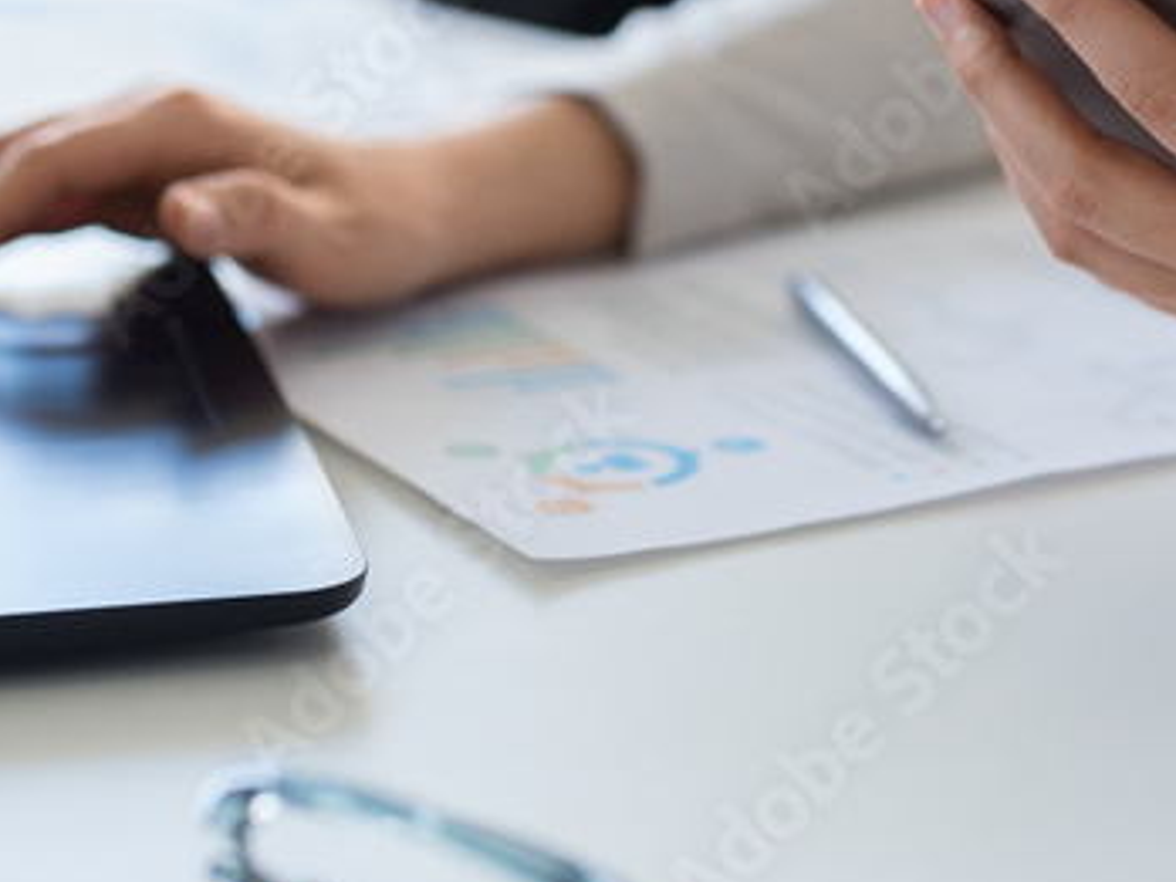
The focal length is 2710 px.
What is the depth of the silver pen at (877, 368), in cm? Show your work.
Edge pixels: (791, 278), (946, 435)
True size across the line of sight: about 6.9 cm
Size in the image = sqrt((946 - 791)^2 + (435 - 278)^2) = 221 px
Distance = focal length * true size / size in the image = 2710 * 6.9 / 221 = 84.6 cm
